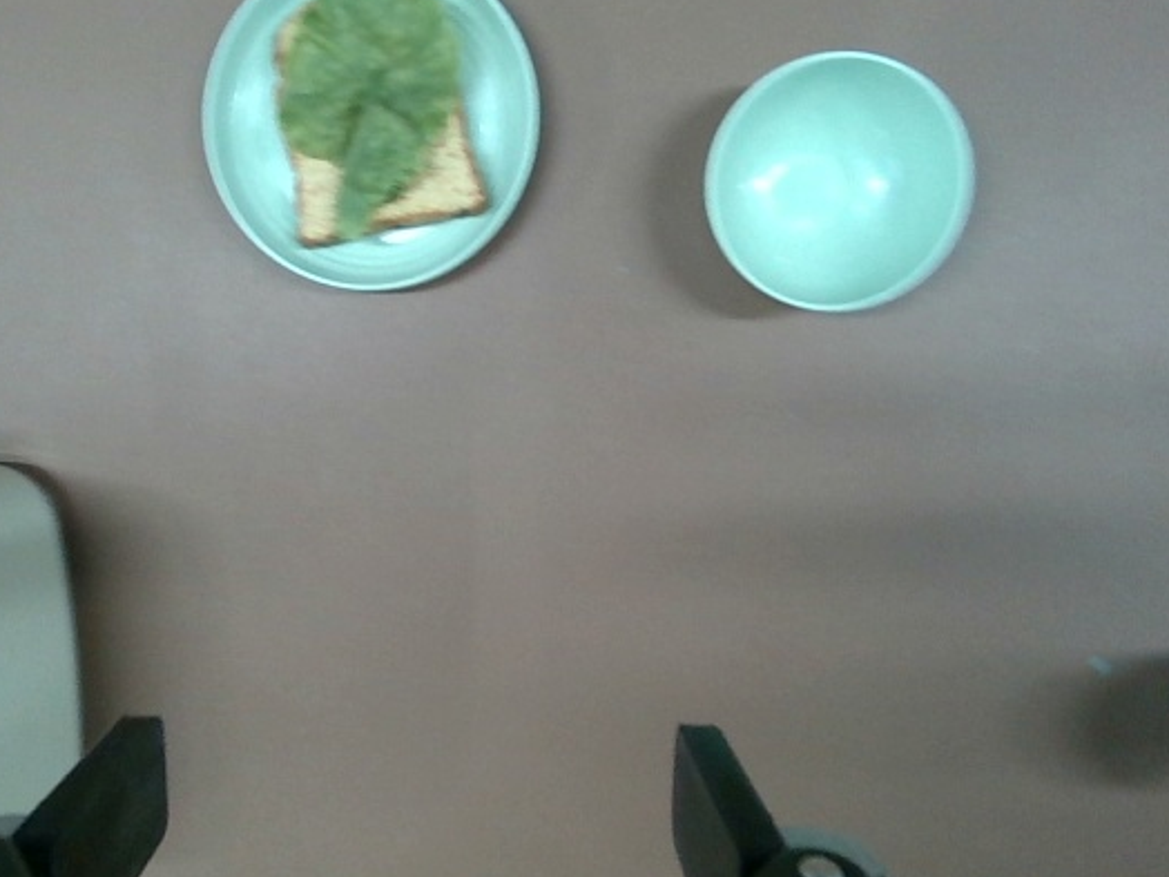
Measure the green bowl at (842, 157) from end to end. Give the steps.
True span ≈ 13.9 cm
Opposite edges: (706, 181), (973, 181)
Apparent span = 973 − 706 = 267 px
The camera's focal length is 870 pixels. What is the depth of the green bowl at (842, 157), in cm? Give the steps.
Depth = focal length × true span / apparent span = 870 × 13.9 / 267 = 45.3 cm
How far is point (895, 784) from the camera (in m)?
0.551
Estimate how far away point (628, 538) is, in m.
0.549
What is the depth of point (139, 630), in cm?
59.3
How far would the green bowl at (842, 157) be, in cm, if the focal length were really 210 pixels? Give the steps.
Depth = focal length × true span / apparent span = 210 × 13.9 / 267 = 10.9 cm
